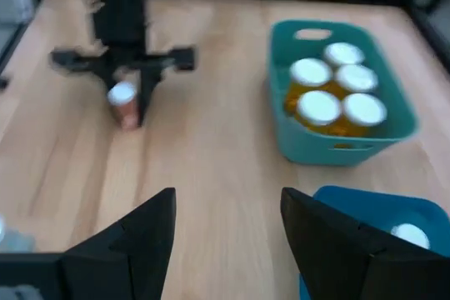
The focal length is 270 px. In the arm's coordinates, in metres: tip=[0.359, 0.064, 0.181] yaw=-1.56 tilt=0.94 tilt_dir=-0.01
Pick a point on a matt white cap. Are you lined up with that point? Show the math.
Matt white cap: at (409, 232)
Spot straight below the gripper: (207, 274)
Offset right in the picture ≈ 0.179 m
Offset up in the picture ≈ 0.025 m
Picture right, in the arm's axes = (cos(yaw), sin(yaw)) = (cos(-1.56), sin(-1.56)) = (0.011, -1.000)
Picture up, in the arm's axes = (-sin(yaw), cos(yaw)) = (1.000, 0.011)
Move = offset right × picture right + offset up × picture up = 0.179 × (0.011, -1.000) + 0.025 × (1.000, 0.011) = (0.027, -0.179) m
Target = tip + move = (0.359, 0.064) + (0.027, -0.179) = (0.386, -0.115) m
Distance to move = √(0.027² + (-0.179)²) = 0.181 m
Lined up (within 0.02 m)? 0.181 ≥ 0.02, so no
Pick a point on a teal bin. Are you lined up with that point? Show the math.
Teal bin: at (307, 148)
Spot straight below the gripper: (207, 274)
Offset right in the picture ≈ 0.112 m
Offset up in the picture ≈ 0.124 m
Picture right, in the arm's axes = (cos(yaw), sin(yaw)) = (cos(-1.56), sin(-1.56)) = (0.011, -1.000)
Picture up, in the arm's axes = (-sin(yaw), cos(yaw)) = (1.000, 0.011)
Move = offset right × picture right + offset up × picture up = 0.112 × (0.011, -1.000) + 0.124 × (1.000, 0.011) = (0.125, -0.111) m
Target = tip + move = (0.359, 0.064) + (0.125, -0.111) = (0.484, -0.047) m
Distance to move = √(0.125² + (-0.111)²) = 0.167 m
Lined up (within 0.02 m)? 0.167 ≥ 0.02, so no
